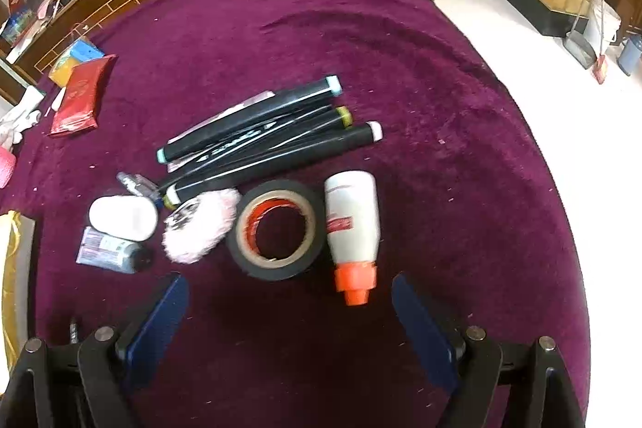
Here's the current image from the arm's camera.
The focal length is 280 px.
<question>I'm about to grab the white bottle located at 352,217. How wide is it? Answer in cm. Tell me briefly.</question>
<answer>roughly 2.7 cm</answer>
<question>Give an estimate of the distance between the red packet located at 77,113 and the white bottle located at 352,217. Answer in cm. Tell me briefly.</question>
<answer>They're about 37.3 cm apart.</answer>
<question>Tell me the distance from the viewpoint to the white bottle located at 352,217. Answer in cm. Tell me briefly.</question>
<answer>That's 14.5 cm.</answer>
